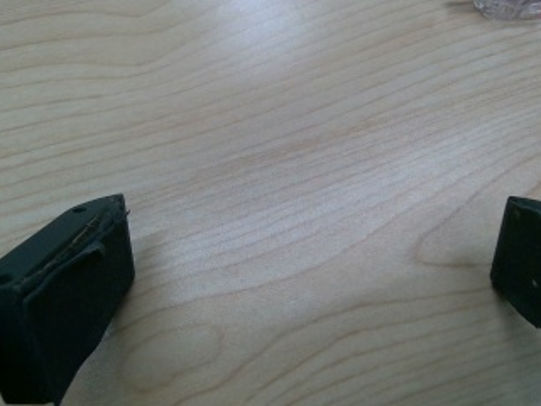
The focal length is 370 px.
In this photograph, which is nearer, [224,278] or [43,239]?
[43,239]

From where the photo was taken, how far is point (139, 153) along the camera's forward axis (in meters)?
0.11

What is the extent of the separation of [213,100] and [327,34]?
0.160ft

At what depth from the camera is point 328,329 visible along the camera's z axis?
90 millimetres

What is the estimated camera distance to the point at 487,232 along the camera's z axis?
100 millimetres

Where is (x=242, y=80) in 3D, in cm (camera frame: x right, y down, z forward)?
(-0.9, -4.1, 12.3)

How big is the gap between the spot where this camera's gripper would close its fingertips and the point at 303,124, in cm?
3.2

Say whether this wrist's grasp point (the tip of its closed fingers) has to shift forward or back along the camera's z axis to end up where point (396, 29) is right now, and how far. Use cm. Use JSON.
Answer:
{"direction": "forward", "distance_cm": 1.8}

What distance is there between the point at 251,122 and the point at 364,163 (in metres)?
0.04

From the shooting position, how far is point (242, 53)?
12.8 cm

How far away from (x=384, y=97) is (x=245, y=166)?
0.169ft

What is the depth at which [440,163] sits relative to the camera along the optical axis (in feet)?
0.36

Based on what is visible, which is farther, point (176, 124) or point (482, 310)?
point (176, 124)

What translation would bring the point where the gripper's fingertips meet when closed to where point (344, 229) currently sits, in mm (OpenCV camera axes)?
(10, 0, -12)

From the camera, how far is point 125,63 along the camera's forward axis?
5.02 inches

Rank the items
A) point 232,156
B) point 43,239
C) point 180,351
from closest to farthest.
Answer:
1. point 43,239
2. point 180,351
3. point 232,156

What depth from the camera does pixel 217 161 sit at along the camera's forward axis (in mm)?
111

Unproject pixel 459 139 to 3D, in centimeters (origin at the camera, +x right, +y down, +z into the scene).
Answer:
(5.8, -2.0, 11.2)

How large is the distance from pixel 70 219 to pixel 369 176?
78 millimetres

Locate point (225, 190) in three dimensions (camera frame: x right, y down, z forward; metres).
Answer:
(-0.013, -0.004, 0.107)

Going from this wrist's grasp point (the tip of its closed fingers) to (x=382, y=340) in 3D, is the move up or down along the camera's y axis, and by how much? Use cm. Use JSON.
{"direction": "down", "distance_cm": 2.6}

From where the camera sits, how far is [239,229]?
0.10 metres

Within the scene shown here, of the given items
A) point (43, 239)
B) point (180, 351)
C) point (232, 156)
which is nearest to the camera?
point (43, 239)

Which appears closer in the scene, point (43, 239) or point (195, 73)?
point (43, 239)

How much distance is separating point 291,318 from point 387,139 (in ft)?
0.20

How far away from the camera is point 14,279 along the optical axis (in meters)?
0.06

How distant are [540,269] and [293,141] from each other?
0.07 m
